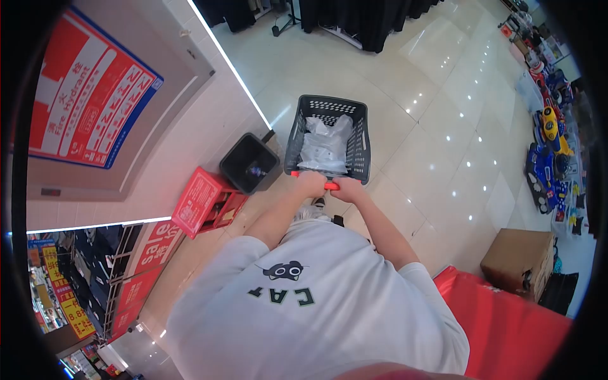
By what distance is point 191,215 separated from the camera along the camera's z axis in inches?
36.91

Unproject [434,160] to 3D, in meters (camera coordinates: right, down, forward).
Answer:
(1.135, -0.257, 1.430)

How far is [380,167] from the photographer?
1577 millimetres

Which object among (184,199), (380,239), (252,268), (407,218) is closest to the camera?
(252,268)

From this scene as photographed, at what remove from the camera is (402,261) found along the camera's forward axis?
1.192 ft

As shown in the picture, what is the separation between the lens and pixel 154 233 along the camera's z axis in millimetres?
911

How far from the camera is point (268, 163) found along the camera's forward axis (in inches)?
54.91

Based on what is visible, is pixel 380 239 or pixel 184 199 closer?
pixel 380 239

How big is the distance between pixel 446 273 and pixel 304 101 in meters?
1.75

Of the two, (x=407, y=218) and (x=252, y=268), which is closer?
(x=252, y=268)

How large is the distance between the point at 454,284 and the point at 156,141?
2.07m

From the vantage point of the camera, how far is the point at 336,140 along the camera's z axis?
126.5 cm

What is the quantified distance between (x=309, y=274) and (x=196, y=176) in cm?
93.1

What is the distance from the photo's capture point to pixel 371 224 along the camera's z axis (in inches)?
18.48

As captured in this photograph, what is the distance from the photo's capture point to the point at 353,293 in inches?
8.37

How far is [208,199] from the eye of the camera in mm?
944

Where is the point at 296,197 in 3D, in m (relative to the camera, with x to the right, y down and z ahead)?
(-0.027, 0.022, 0.575)

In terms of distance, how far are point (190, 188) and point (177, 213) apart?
16.9cm

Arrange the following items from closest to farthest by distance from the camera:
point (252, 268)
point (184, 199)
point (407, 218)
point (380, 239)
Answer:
point (252, 268)
point (380, 239)
point (184, 199)
point (407, 218)

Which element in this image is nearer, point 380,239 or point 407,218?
point 380,239

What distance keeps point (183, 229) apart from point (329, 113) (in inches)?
43.86

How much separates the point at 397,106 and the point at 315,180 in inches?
54.76

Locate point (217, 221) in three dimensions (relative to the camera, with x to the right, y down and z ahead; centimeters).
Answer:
(-58.2, 21.3, 118.8)
